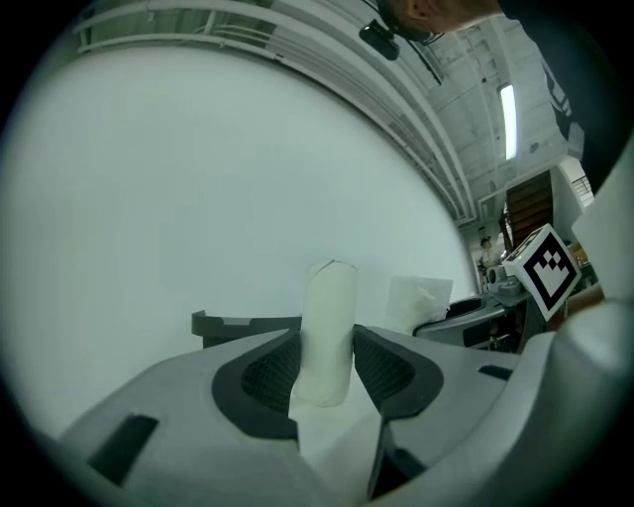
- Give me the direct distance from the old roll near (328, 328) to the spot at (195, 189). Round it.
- 31 centimetres
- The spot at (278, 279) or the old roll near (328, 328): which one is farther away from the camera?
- The spot at (278, 279)
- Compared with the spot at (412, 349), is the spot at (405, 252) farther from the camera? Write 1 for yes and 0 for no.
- 1
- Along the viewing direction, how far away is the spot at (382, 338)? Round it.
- 8 centimetres
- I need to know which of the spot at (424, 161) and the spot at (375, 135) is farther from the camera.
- The spot at (424, 161)
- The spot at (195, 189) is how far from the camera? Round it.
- 22 centimetres
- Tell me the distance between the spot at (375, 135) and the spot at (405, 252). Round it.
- 106 centimetres
